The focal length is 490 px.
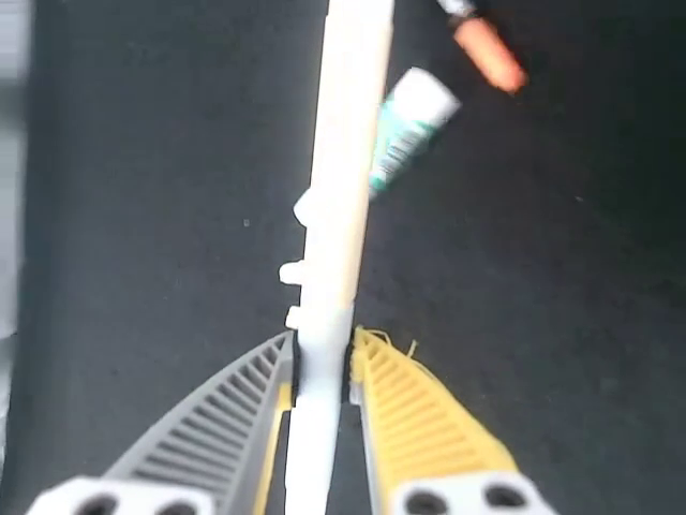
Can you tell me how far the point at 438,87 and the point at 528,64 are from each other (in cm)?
3.7

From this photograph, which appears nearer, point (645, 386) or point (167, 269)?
point (645, 386)

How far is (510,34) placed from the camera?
199 millimetres

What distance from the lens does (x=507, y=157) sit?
8.11 inches

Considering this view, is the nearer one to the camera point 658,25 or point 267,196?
point 658,25

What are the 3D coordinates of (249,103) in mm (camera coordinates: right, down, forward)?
(-44, -81, 264)

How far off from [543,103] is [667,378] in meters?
0.125

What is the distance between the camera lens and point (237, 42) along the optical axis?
262 millimetres

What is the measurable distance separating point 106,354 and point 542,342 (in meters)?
0.303

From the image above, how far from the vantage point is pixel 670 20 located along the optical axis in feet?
0.571

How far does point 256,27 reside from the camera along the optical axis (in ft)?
0.832

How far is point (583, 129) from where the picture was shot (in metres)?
0.195

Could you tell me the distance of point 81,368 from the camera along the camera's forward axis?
0.385 m

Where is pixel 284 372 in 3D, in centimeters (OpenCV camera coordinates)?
(-1.2, 3.0, 12.1)

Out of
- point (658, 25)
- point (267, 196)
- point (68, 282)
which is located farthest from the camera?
point (68, 282)

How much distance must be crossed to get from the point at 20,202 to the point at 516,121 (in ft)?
1.185

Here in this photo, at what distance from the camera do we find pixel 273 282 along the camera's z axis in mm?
273

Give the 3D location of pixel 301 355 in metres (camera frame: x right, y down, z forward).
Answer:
(-0.008, 0.028, 0.131)

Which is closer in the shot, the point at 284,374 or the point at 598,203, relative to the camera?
the point at 284,374

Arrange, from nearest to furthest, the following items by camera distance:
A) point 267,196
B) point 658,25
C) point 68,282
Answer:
1. point 658,25
2. point 267,196
3. point 68,282

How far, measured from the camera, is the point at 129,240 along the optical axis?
1.094 feet

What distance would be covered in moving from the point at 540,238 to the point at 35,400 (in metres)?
0.438

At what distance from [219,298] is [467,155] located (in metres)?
0.169
